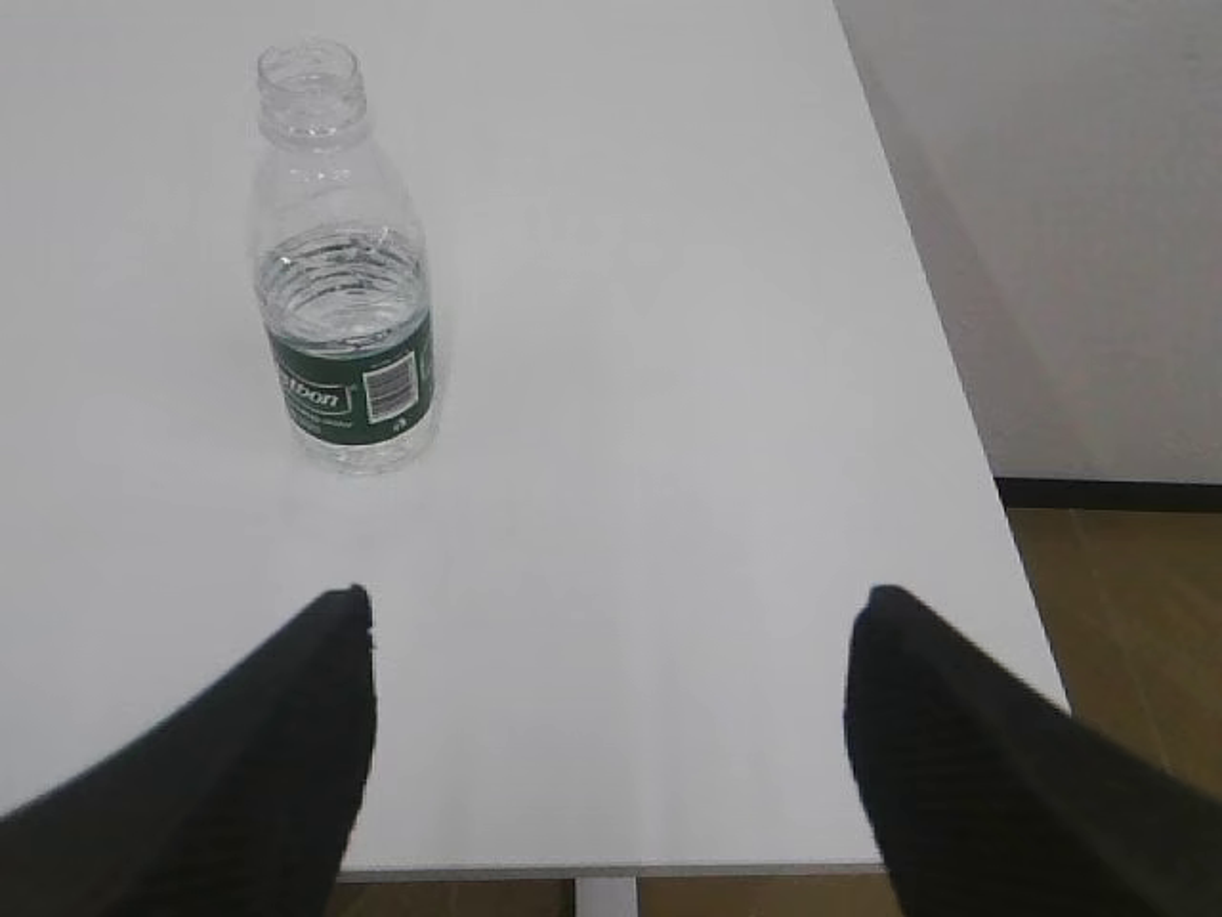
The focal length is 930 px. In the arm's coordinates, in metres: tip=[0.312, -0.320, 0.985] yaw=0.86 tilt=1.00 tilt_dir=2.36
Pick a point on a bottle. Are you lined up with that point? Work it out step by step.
Bottle: at (346, 268)
Where the gripper would land if lowered vertically: (526, 872)
Error right in the picture ≈ -0.068 m
Error up in the picture ≈ 0.168 m
Picture right, in the arm's axes = (cos(yaw), sin(yaw)) = (cos(0.86), sin(0.86)) = (0.652, 0.758)
Picture up, in the arm's axes = (-sin(yaw), cos(yaw)) = (-0.758, 0.652)
Move = error right × picture right + error up × picture up = -0.068 × (0.652, 0.758) + 0.168 × (-0.758, 0.652) = (-0.172, 0.058) m
Goal = tip + move = (0.312, -0.320) + (-0.172, 0.058) = (0.140, -0.262) m
Length of the move = √((-0.172)² + 0.058²) = 0.182 m
Lined up (within 0.02 m)? 0.182 ≥ 0.02, so no
